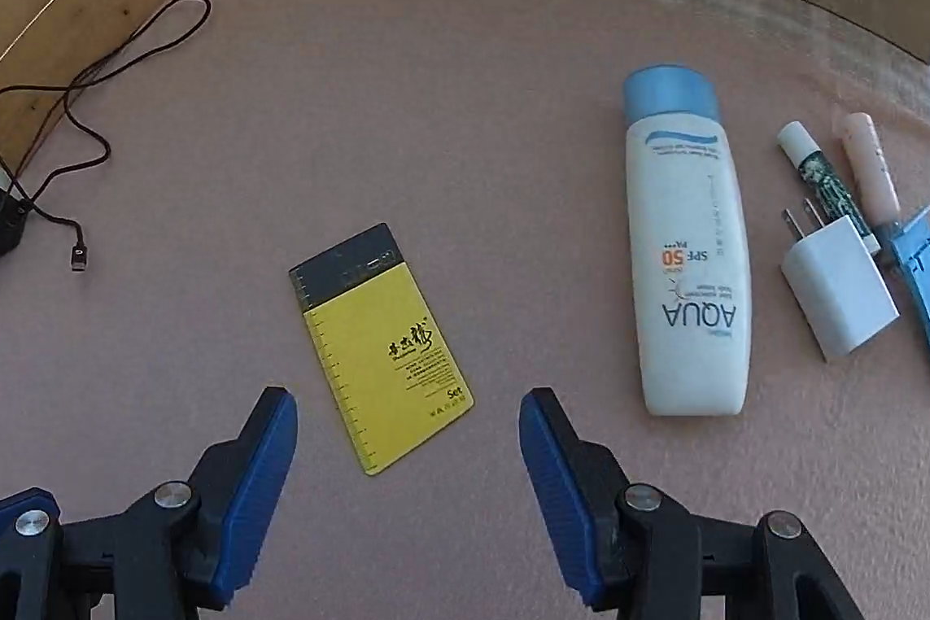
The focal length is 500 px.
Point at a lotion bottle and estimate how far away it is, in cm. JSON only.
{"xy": [687, 246], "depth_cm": 15.4}
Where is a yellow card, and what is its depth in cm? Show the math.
Location: (382, 348)
Edges: (325, 374), (434, 321)
Apparent size = √((434 − 325)² + (374 − 321)²) = 121 px
True size ≈ 5.0 cm
Distance = focal length × true size / apparent size = 500 × 5.0 / 121 = 20.7 cm
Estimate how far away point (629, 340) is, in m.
0.17
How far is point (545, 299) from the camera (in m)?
0.19
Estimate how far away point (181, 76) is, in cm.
33.5
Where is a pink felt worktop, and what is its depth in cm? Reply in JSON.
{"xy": [445, 47], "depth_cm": 26.3}
